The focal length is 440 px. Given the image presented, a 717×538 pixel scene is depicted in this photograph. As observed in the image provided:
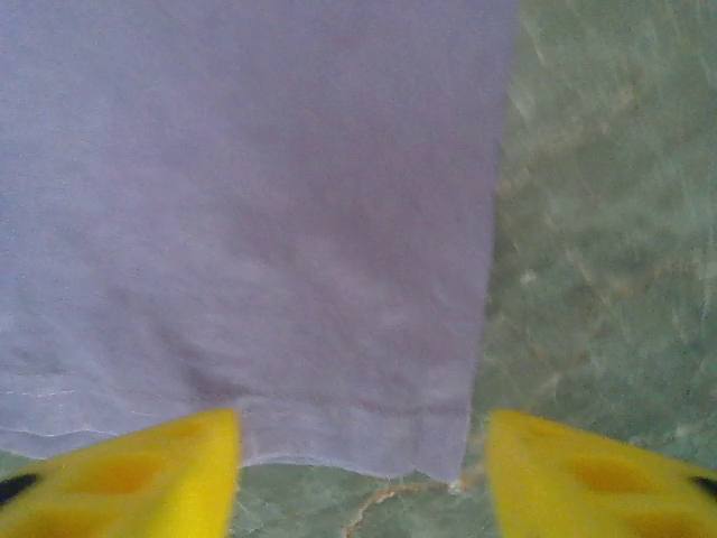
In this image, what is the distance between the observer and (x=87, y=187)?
119 millimetres

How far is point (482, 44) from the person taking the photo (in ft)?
0.34

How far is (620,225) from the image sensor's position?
4.63 inches

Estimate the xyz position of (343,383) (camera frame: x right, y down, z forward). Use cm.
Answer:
(-0.6, 3.7, 13.6)

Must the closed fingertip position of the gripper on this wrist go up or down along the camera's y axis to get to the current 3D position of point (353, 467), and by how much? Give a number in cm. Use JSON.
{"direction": "down", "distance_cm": 3.2}

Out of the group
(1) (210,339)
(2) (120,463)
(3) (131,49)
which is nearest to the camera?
(2) (120,463)

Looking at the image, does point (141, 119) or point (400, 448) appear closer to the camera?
point (141, 119)

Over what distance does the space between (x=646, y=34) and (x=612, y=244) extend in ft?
0.17

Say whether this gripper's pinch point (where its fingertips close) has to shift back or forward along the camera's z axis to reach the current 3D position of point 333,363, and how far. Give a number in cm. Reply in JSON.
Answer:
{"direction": "forward", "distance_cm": 4.0}

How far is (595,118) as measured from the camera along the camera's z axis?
0.11m

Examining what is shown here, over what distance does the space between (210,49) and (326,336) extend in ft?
0.27

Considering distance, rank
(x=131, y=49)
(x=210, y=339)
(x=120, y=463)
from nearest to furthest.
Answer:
(x=120, y=463) < (x=131, y=49) < (x=210, y=339)

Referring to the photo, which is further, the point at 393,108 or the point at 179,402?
the point at 179,402

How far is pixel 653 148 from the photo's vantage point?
0.11 metres

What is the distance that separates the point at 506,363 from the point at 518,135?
6.6cm

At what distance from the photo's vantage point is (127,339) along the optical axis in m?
0.13

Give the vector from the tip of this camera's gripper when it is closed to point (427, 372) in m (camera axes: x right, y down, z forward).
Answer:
(0.019, -0.002, 0.040)

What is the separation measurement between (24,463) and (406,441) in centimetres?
13.1

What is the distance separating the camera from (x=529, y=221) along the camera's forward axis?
118 mm

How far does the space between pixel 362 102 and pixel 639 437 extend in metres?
0.13

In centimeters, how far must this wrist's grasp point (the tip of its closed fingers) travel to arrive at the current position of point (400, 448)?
5.6

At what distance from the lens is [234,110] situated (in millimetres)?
112

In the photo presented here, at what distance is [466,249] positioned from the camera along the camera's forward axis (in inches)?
4.77

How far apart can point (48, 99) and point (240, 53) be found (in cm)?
5.2

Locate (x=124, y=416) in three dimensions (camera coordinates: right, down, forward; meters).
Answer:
(-0.078, 0.049, 0.142)

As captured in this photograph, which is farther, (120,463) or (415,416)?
(415,416)

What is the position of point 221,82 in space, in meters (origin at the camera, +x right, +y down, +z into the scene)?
(-0.036, -0.046, 0.110)
